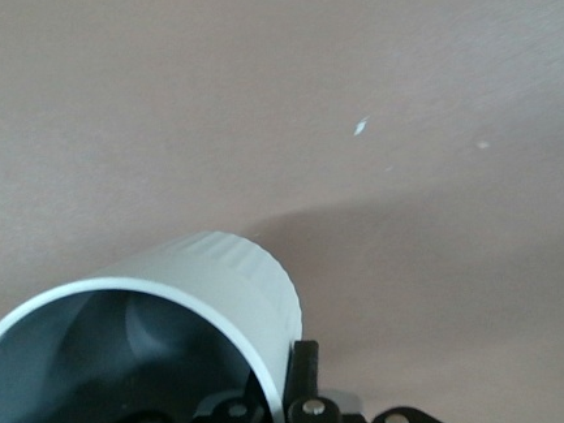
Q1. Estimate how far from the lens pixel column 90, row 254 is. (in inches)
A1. approximately 10.9 in

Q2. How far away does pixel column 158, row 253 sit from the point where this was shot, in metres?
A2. approximately 0.182 m

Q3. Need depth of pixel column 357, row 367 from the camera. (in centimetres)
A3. approximately 26.7 cm

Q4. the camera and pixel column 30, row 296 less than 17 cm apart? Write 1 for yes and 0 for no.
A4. 0

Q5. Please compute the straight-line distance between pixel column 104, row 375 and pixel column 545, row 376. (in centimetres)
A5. approximately 21.4 cm

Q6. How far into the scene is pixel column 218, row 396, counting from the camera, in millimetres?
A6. approximately 207 mm

